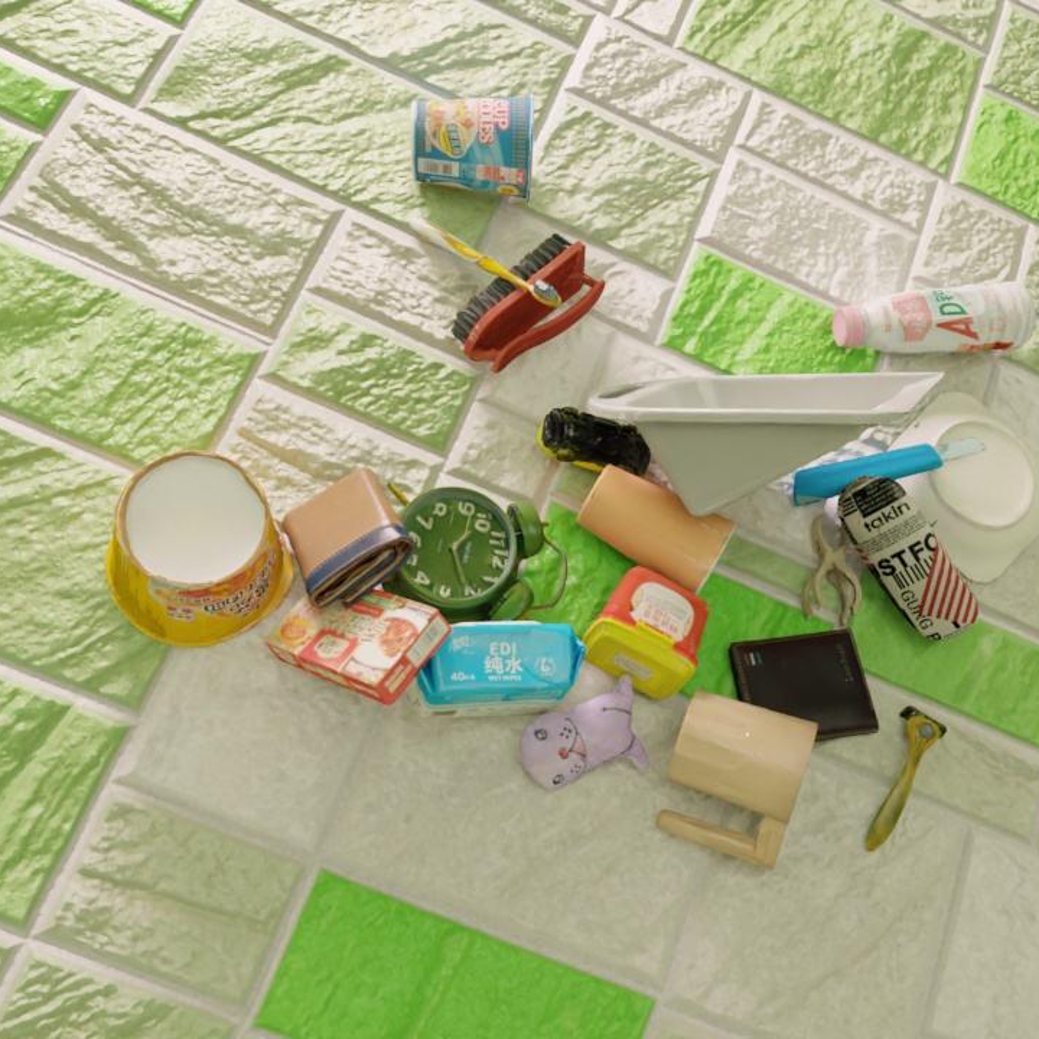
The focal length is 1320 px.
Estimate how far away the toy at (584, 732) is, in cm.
107.5
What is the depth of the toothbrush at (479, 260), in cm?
116.7
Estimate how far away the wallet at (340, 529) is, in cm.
104.5
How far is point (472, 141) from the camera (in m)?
1.16
